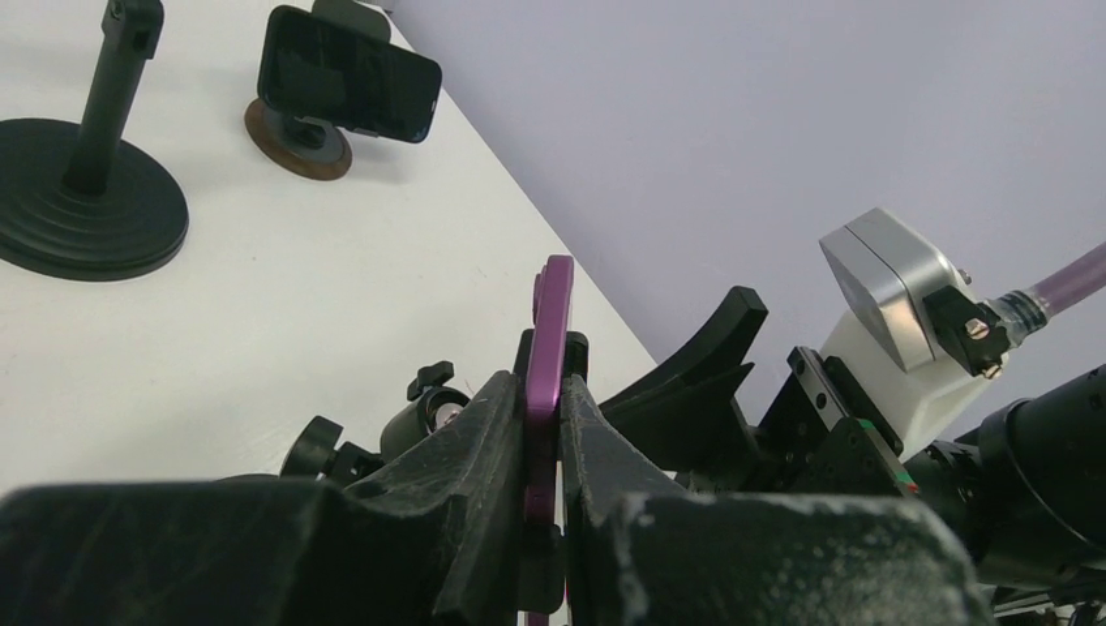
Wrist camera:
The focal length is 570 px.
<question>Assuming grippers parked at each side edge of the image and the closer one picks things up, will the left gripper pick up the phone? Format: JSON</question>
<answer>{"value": "yes"}</answer>
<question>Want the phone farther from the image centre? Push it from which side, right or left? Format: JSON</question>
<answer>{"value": "right"}</answer>
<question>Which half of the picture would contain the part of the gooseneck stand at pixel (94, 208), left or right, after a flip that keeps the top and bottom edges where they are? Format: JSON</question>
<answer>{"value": "right"}</answer>
